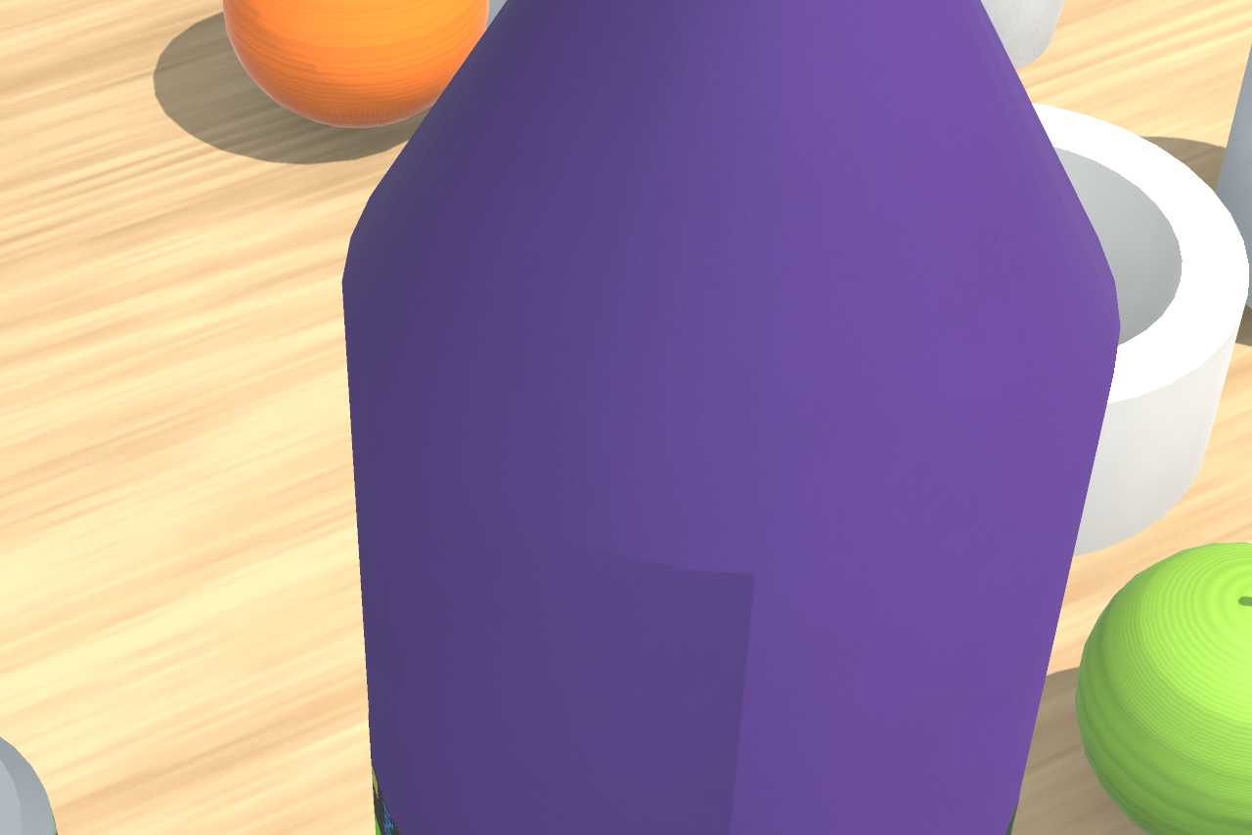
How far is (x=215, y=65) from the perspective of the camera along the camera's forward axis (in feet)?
2.299

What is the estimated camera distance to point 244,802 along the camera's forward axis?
1.732ft

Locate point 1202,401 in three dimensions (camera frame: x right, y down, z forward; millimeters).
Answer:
(127, -4, 572)

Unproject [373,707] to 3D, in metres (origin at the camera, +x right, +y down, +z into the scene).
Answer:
(-0.032, 0.037, 0.330)

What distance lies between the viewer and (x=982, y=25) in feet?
0.877

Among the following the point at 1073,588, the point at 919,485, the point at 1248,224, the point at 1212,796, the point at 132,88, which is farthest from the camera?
the point at 132,88

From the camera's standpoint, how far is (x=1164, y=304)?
23.61 inches

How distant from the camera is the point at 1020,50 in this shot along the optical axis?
70.4 centimetres

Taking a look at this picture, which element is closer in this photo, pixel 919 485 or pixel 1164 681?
pixel 919 485

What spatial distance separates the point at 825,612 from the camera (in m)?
0.270

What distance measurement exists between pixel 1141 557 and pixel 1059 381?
0.317 m

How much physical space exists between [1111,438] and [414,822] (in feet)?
0.883

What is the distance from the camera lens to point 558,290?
0.261m

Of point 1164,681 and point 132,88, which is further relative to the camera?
point 132,88

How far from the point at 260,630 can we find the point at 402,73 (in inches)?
6.33

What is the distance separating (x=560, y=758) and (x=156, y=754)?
261 millimetres

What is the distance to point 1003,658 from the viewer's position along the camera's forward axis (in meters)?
0.295

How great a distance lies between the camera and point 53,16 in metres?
0.714

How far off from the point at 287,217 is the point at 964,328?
413 mm

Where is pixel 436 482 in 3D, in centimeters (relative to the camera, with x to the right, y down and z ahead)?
(-2.0, 0.7, 27.5)

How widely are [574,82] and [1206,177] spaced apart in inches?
17.76

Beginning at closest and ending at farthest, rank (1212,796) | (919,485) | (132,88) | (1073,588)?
1. (919,485)
2. (1212,796)
3. (1073,588)
4. (132,88)

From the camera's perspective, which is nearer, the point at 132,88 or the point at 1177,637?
the point at 1177,637
